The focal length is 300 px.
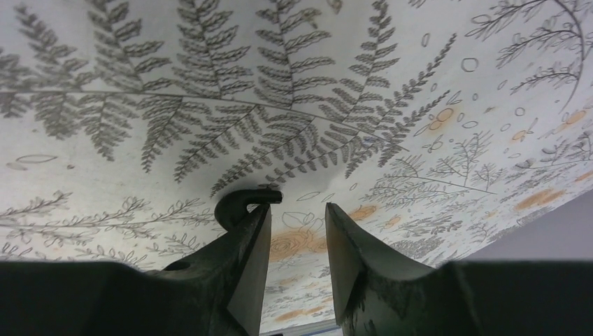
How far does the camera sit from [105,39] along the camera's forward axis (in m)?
0.070

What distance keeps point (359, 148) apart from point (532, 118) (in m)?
0.112

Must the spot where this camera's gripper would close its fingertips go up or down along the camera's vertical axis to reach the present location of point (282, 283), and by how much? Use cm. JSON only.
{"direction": "down", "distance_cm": 7.9}

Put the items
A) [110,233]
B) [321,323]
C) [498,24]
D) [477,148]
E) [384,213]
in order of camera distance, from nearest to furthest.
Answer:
[498,24] → [110,233] → [477,148] → [384,213] → [321,323]

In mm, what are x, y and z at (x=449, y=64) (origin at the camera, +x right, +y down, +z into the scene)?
(57, -41, 114)

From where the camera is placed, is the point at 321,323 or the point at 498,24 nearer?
the point at 498,24

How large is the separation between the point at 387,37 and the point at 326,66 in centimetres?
2.1

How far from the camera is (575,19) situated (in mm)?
117

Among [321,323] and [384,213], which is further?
[321,323]

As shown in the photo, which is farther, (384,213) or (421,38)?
(384,213)

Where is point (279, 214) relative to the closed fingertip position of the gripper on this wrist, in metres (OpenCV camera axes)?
(-0.010, 0.005, 0.014)

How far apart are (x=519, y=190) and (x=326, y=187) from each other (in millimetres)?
220

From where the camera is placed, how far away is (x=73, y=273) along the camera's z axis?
0.033 m

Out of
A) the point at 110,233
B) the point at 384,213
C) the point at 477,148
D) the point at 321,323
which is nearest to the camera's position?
the point at 110,233

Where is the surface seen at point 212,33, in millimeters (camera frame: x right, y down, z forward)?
(-22, -35, 77)

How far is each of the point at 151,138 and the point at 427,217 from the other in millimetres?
220

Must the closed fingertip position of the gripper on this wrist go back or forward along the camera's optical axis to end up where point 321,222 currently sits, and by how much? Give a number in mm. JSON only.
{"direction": "forward", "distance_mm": 39}

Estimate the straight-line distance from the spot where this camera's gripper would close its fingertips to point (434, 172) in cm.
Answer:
9.3

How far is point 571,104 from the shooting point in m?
0.172

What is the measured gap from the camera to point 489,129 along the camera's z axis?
164 millimetres

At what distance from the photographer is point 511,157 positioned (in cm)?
20.5

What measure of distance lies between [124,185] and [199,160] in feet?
0.094

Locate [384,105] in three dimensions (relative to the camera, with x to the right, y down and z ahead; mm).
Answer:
(34, -26, 121)

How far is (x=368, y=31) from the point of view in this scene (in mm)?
91

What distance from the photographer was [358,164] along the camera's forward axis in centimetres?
14.9

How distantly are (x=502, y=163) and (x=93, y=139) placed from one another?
0.771 ft

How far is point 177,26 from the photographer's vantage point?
2.88 inches
